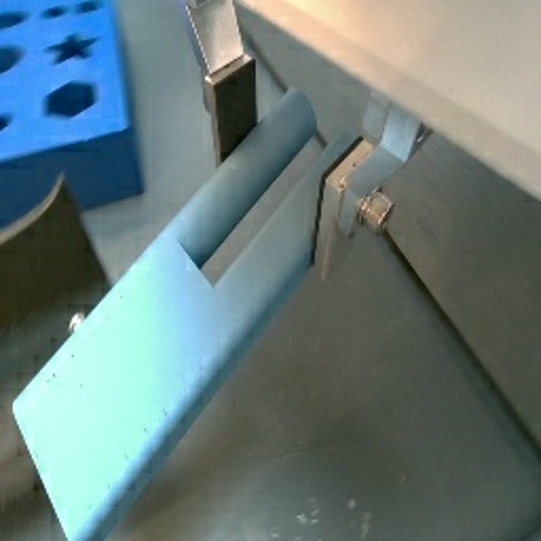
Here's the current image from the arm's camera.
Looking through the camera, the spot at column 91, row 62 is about 29.6 cm away.
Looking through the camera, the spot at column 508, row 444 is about 19.2 cm away.
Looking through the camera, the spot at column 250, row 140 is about 15.1 cm away.
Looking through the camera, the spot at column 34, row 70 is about 28.8 cm away.
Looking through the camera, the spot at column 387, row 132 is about 10.5 cm away.
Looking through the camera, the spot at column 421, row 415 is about 20.1 cm away.
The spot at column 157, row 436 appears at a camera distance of 11.4 cm.
